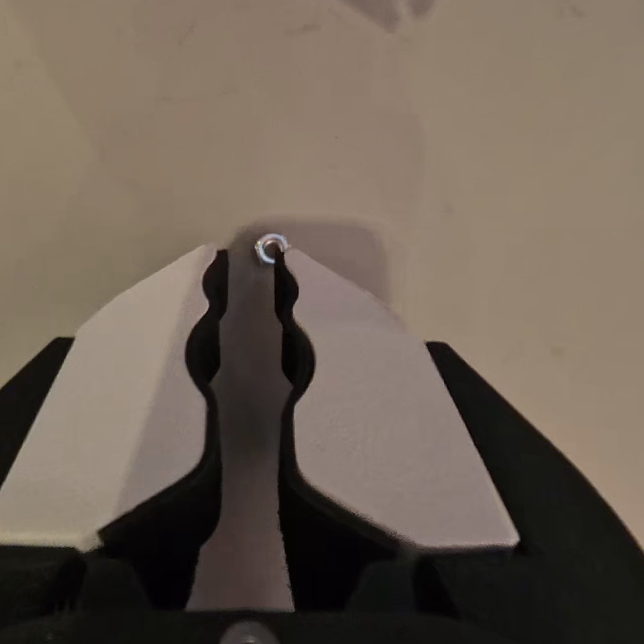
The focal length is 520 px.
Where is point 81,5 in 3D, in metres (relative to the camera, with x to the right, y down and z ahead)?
(-0.078, -0.102, 0.151)

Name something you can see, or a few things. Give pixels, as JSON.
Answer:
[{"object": "small silver nut", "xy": [268, 249]}]

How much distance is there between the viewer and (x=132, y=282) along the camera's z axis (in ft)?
0.484

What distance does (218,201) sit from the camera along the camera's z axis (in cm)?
15.5

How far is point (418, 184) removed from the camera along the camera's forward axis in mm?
170

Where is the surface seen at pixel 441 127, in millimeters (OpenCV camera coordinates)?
(37, -65, 174)

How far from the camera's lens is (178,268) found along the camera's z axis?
111mm

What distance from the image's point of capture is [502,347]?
0.171m

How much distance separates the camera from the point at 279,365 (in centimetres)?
15.5

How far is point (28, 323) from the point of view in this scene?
0.458 ft

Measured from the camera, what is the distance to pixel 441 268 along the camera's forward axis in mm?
169

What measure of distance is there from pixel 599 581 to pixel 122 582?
0.054 m
